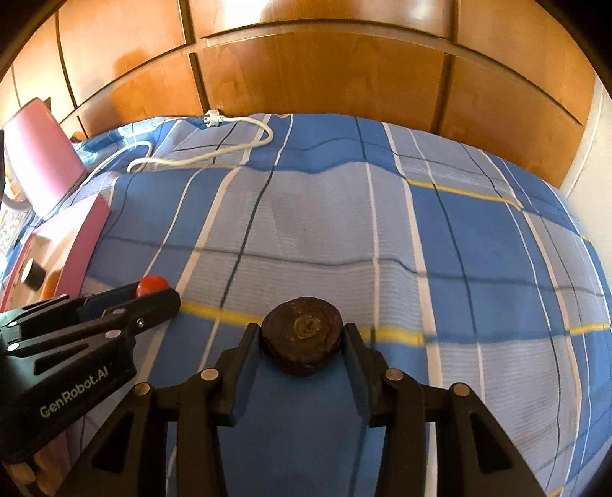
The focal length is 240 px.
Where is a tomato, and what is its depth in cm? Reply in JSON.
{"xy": [152, 283], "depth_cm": 12.8}
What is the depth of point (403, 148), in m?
0.237
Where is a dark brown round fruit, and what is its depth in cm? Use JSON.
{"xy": [300, 332], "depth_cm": 10.8}
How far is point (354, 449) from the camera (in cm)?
8.6
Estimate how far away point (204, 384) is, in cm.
6.8
